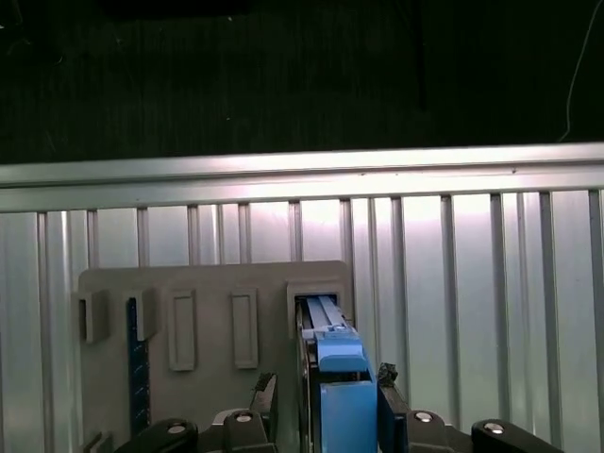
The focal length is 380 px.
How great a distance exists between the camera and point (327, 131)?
1.069 metres

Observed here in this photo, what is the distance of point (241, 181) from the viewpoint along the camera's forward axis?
291 millimetres

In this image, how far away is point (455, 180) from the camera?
29.3cm

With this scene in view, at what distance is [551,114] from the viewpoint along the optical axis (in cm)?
110.0

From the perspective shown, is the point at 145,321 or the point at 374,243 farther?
the point at 374,243

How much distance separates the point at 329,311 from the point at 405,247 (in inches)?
4.23

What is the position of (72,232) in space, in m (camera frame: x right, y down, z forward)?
(-0.177, 0.001, 0.287)

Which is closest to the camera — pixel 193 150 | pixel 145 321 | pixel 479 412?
pixel 145 321

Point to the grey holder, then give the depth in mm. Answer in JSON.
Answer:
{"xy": [209, 284], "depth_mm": 280}

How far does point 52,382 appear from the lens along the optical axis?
286 mm

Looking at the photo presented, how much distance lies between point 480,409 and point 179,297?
0.248m

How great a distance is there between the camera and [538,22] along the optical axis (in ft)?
3.649

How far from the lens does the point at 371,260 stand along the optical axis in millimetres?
291

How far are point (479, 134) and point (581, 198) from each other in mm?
881

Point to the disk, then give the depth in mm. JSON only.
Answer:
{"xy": [340, 396], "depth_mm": 132}

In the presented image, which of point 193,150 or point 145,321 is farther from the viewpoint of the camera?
point 193,150

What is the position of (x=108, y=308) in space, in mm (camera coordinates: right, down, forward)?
(-142, 56, 274)

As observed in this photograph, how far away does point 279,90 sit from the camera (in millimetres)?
1071

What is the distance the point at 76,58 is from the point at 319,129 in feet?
2.388
